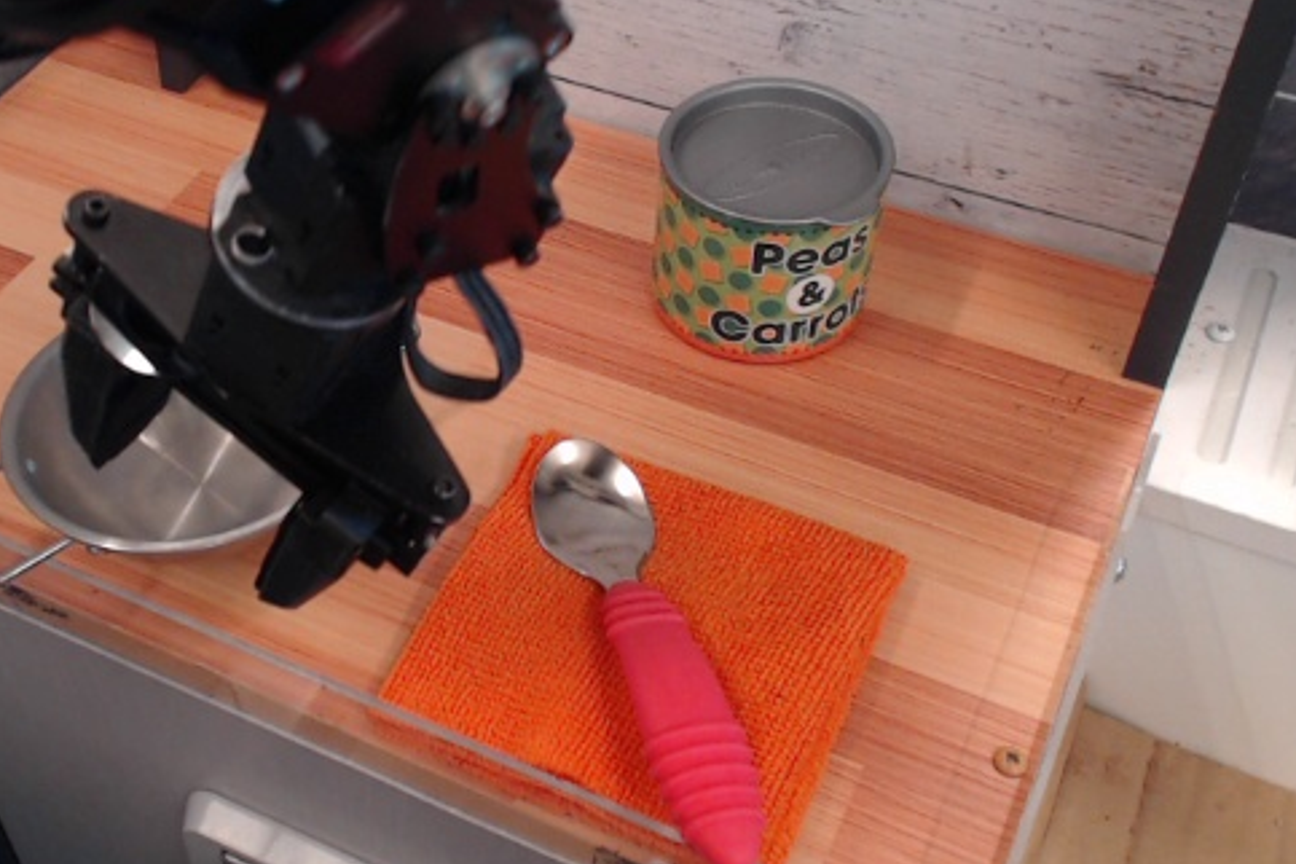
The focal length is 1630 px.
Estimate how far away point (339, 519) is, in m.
0.336
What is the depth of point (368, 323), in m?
0.294
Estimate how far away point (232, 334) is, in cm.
31.5
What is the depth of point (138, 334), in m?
0.346
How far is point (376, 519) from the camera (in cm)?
33.8
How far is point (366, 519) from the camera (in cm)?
33.8
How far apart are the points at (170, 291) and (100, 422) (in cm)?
5.4
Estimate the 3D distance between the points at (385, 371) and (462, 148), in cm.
10.1
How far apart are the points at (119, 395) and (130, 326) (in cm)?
2.9
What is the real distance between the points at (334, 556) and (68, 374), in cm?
7.3
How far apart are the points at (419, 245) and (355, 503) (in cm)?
8.6
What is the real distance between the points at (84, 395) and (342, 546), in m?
0.071
